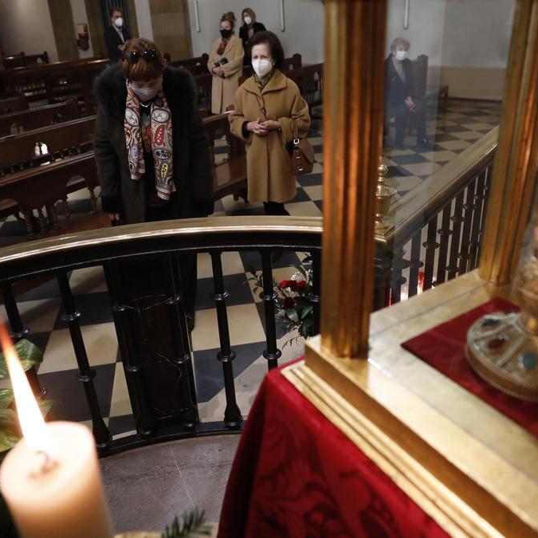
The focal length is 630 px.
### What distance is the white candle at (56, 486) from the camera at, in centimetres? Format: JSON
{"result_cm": 43.8}

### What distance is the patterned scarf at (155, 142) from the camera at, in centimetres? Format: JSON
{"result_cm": 216.4}

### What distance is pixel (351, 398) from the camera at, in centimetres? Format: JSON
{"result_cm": 73.8}

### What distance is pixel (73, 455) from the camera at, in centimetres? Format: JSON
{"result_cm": 45.4}

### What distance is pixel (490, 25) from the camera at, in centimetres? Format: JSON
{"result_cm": 79.7}

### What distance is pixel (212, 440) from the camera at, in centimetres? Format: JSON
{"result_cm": 156.8}

